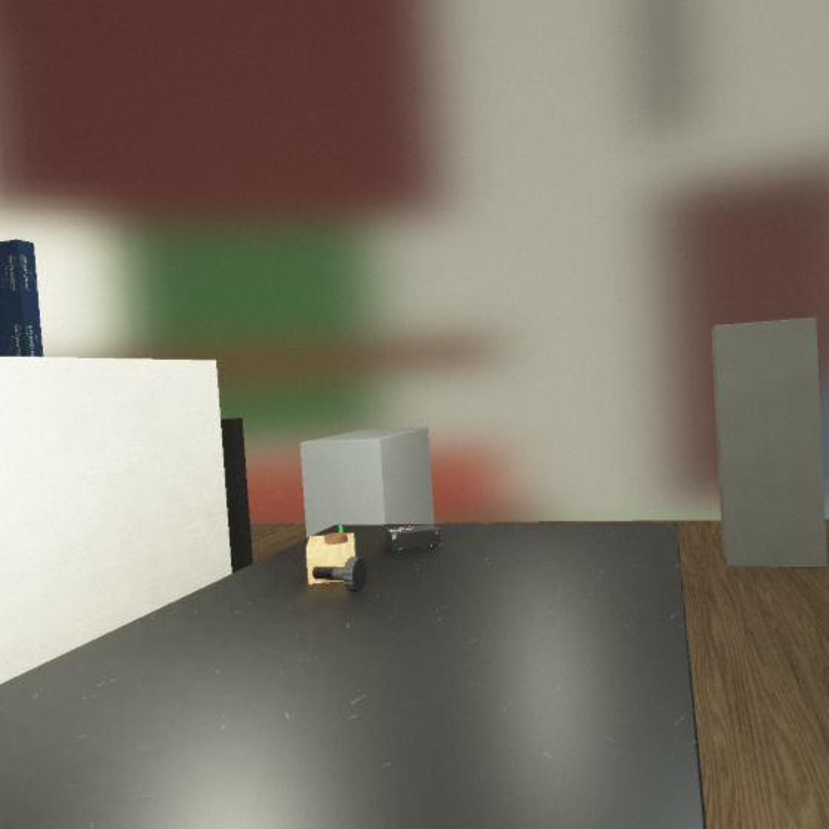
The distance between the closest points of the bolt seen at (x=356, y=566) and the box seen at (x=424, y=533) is 229 millimetres.
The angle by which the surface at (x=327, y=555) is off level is 90 degrees.
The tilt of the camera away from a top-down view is 88 degrees.
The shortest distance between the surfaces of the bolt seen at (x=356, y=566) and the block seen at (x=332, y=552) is 25 millimetres.
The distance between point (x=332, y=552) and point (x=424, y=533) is 248 millimetres.
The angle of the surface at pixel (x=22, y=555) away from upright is 0 degrees.
